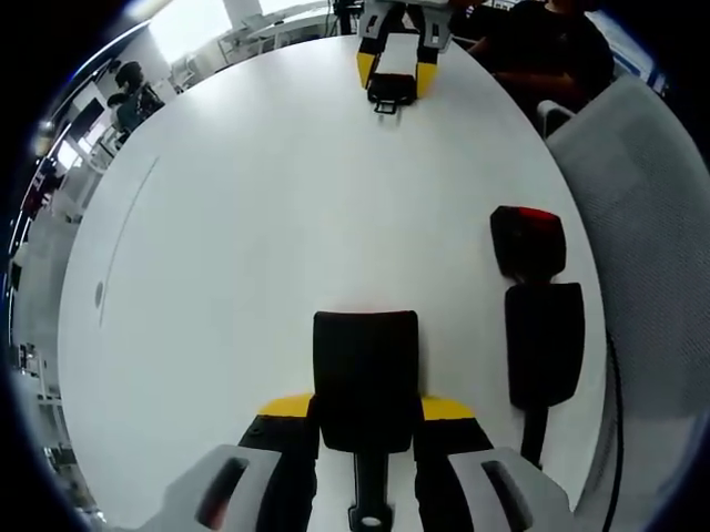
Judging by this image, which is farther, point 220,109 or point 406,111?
point 220,109

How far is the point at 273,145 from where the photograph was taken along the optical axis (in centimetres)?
19.0

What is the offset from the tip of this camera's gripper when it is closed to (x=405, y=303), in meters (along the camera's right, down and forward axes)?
(0.020, -0.045, 0.023)

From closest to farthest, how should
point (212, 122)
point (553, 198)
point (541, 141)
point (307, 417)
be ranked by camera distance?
point (307, 417) → point (553, 198) → point (541, 141) → point (212, 122)

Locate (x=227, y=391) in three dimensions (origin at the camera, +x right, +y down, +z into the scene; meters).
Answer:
(-0.096, 0.077, 0.130)

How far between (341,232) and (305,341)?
0.075 meters

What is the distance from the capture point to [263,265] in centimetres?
15.3

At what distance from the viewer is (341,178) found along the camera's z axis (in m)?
0.169

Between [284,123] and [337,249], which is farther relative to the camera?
[284,123]

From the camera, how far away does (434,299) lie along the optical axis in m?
0.138

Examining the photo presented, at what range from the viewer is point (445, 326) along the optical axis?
133mm

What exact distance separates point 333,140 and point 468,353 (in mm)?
202

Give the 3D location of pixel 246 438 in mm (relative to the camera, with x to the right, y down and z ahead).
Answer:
(-41, 54, 59)

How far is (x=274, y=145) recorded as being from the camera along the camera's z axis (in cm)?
19.0

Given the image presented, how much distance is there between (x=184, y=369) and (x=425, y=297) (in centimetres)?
19.0

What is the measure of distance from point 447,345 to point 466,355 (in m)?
0.014

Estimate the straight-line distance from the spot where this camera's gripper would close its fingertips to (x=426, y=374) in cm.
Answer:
3.4

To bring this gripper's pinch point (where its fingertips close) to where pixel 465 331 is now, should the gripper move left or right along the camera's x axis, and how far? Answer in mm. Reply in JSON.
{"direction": "right", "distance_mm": 57}

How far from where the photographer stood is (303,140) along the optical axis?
18.8cm

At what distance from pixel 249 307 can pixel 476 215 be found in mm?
173

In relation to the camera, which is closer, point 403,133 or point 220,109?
point 403,133

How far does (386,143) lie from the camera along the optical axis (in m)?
0.178

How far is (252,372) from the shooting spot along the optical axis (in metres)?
0.133

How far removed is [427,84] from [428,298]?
233mm

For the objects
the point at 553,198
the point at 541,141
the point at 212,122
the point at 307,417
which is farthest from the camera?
the point at 212,122

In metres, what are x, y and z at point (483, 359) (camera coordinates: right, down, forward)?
(0.072, 0.048, 0.125)

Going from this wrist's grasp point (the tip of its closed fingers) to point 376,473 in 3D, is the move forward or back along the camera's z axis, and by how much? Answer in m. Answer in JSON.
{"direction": "back", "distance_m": 0.025}
